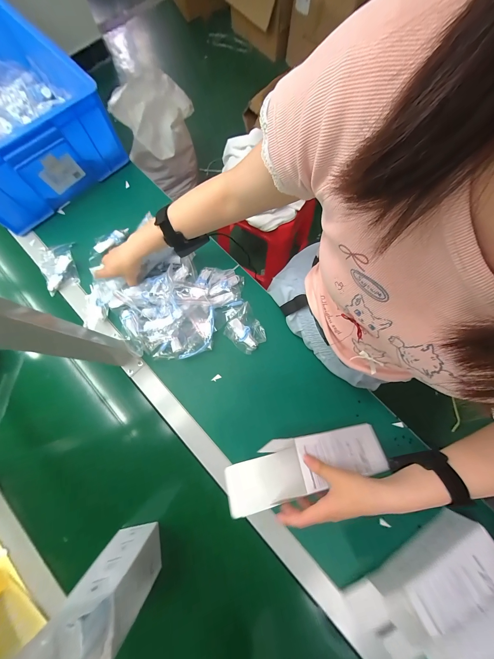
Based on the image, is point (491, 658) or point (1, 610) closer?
point (491, 658)

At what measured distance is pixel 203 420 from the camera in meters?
0.493

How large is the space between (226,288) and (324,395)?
0.309 meters

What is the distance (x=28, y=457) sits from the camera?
57.4 centimetres

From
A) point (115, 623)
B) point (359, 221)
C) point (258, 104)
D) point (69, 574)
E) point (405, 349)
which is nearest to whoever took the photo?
point (359, 221)

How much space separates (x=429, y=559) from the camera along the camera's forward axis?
37.1cm

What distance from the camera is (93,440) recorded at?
2.334ft

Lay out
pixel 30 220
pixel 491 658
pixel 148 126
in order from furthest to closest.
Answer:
pixel 148 126 → pixel 30 220 → pixel 491 658

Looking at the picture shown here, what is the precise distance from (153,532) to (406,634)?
1.417 feet

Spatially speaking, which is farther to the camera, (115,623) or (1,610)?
(1,610)

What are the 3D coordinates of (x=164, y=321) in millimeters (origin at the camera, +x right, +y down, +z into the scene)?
(-171, -16, 502)

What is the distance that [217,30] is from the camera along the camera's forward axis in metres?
1.774

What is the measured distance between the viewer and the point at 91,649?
285 millimetres

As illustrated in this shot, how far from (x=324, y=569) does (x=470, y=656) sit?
19.5 centimetres

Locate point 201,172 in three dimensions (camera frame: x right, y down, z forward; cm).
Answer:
(-27.7, -96.3, 147.7)

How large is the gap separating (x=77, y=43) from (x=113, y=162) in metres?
2.204

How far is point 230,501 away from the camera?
366 mm

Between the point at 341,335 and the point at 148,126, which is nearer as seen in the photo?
the point at 341,335

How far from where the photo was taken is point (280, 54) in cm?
181.2

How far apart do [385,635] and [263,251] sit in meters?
1.342

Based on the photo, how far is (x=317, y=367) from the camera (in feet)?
1.677

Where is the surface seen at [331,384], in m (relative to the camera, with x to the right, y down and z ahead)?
(0.177, 0.115, 0.503)

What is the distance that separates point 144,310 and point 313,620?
0.796m
